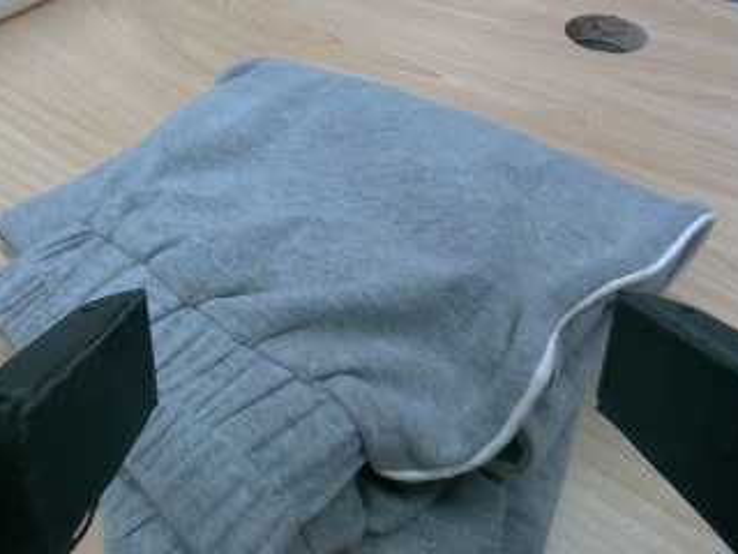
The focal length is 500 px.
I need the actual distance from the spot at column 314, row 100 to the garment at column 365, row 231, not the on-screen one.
3.5 inches
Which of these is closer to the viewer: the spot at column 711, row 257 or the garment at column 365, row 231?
The garment at column 365, row 231
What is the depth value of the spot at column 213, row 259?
6.0 inches
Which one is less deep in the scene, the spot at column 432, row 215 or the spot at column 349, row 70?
The spot at column 432, row 215
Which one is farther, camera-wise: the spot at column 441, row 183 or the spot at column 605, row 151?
The spot at column 605, row 151
